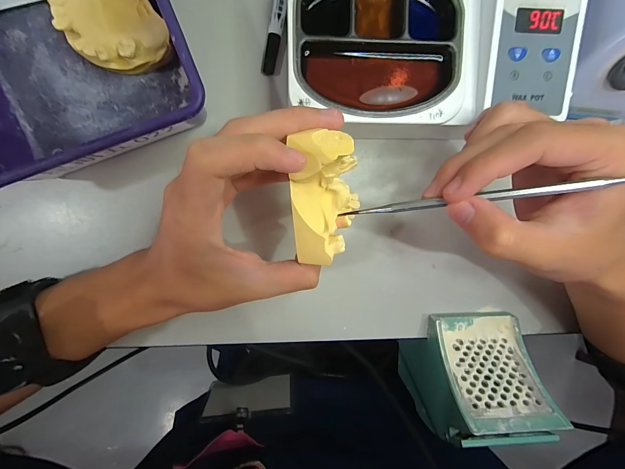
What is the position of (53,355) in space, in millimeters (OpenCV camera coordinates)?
(-166, 78, 202)

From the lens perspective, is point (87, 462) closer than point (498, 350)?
No

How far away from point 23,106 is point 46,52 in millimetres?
44

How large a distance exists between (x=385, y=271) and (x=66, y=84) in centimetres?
28.8

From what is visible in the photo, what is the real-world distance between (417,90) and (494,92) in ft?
0.157

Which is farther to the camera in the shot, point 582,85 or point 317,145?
point 582,85

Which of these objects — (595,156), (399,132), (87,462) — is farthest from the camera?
(87,462)

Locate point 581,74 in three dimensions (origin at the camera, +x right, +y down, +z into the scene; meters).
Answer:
(0.185, -0.110, 0.216)

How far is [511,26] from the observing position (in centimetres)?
19.6

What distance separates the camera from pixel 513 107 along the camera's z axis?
177 millimetres

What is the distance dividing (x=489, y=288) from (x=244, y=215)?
22.6cm

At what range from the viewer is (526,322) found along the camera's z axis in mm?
289

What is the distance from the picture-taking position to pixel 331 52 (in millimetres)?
215

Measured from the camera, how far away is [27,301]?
20.3 centimetres

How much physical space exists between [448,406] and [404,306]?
82mm

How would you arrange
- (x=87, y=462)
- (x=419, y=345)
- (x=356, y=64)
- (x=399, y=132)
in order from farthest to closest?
1. (x=87, y=462)
2. (x=419, y=345)
3. (x=399, y=132)
4. (x=356, y=64)

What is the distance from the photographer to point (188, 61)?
0.183m

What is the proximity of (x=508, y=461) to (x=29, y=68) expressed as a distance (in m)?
0.733

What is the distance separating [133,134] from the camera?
18.4 cm

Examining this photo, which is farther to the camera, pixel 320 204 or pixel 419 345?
pixel 419 345

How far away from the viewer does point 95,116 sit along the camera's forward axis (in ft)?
0.781

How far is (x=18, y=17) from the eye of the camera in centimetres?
22.6

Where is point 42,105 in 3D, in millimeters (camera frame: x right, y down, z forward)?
(-201, -96, 234)
